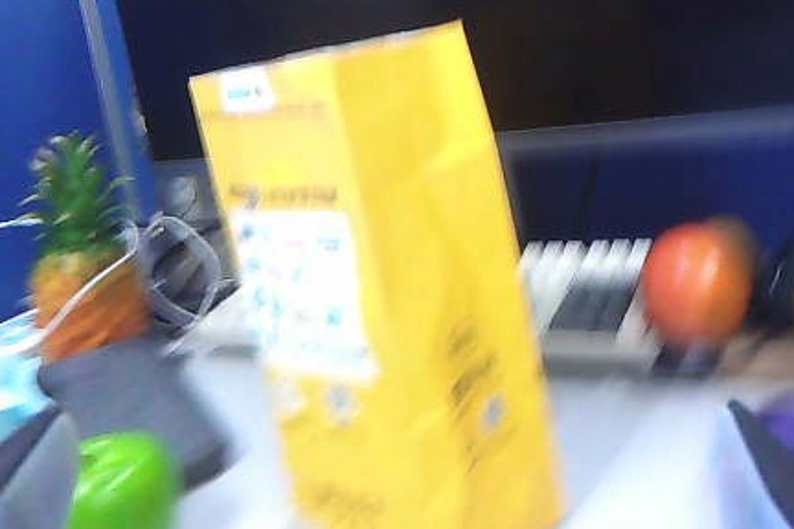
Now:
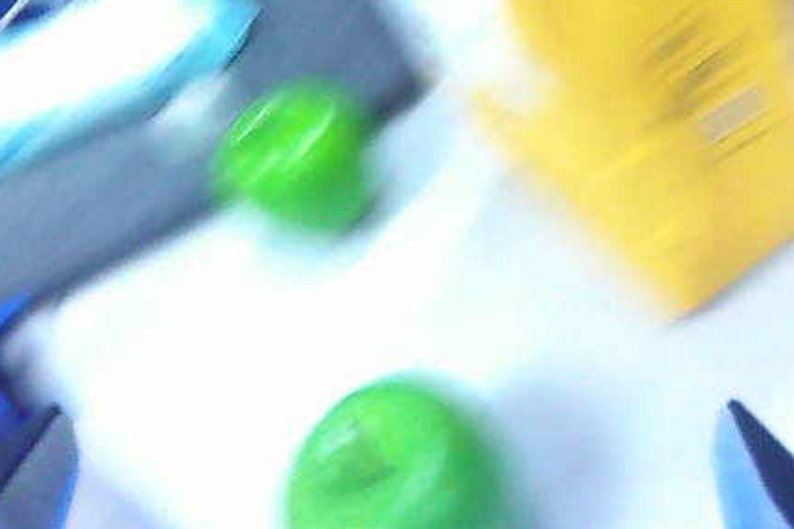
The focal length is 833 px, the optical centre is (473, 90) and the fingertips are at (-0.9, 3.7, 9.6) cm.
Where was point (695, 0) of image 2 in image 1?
[476, 312]
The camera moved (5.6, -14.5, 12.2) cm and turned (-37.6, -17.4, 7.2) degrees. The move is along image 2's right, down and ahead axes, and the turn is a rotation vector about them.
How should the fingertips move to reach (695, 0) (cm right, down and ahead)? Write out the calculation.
In image 1: (476, 312)
Lens distortion: small
Corrected for the turn = (476, 312) rotated by (37.6, 17.4, -7.2) degrees = (747, -286)
Parallax in y = -286 − 0 = -286 px
Pixels from centre = -286 − 90 = -376 px
Depth = (focal length × move down − pixels from centre × move ahead) / parallax = (833 × (-14.5) − (-376) × 12.2) / (-286) = (-12078.5 − (-4587.2)) / (-286) = -7491.3 / (-286) = 26.2 cm
Right of the camera = (x − centre x) × depth / focal length = (695 − 473) × 26.2 / 833 = 7.0 cm
Down from the camera = (y − centre y) × depth / focal length = (0 − 90) × 26.2 / 833 = -2.8 cm
From the fingertips = (right, down, depth) − fingertips = (7.0, -2.8, 26.2) − (-0.9, 3.7, 9.6) = (7.9, -6.5, 16.6) cm
Between the fingers? no
